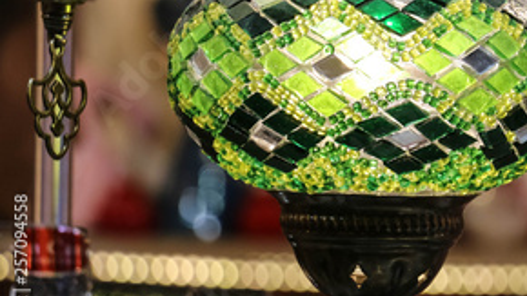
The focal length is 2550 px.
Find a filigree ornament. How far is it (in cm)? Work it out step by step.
Location: (57, 102)
Edge pixels: (57, 158), (59, 35)
Span in pixels = √((59 − 57)² + (158 − 35)²) = 123 px
Actual span ≈ 5.5 cm
Depth = focal length × actual span / span in pixels = 2550 × 5.5 / 123 = 114.0 cm
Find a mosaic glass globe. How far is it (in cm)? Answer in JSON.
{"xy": [377, 71], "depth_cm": 98.1}
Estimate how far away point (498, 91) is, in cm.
99.7
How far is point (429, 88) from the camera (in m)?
0.983
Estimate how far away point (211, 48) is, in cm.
101.4
